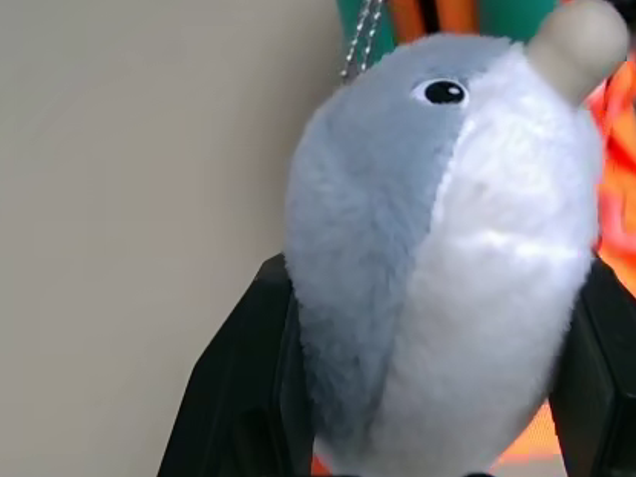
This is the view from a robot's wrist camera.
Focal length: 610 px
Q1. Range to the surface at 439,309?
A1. The camera is 0.086 m from the surface at 439,309.

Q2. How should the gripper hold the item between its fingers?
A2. Gently, since it's soft and squeezable

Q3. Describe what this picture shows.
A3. A fuzzy stuffed animal is between two black gripper fingers, with bright orange and green items partly visible behind it.

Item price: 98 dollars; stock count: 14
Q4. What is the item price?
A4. 98 dollars

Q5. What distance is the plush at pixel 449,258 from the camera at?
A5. Its depth is about 0.084 m.

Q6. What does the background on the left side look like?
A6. A plain beige-grey surface

